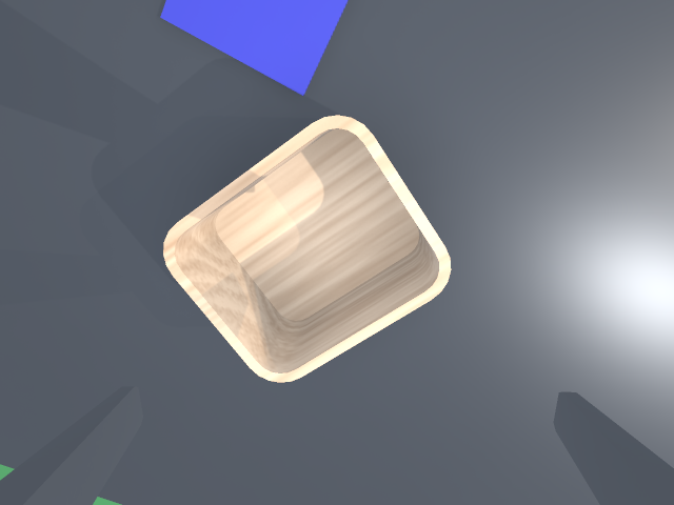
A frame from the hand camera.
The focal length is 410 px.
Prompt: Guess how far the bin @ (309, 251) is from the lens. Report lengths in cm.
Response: That's 20.4 cm.

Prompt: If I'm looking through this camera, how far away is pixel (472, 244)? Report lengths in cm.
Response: 20.3 cm from the camera.

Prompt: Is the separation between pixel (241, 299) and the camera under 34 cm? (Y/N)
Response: Y.

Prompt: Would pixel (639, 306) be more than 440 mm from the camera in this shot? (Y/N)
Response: N.

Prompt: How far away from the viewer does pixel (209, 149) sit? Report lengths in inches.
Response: Around 7.7 in.

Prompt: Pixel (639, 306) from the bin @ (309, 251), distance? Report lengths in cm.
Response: Close to 16.9 cm.

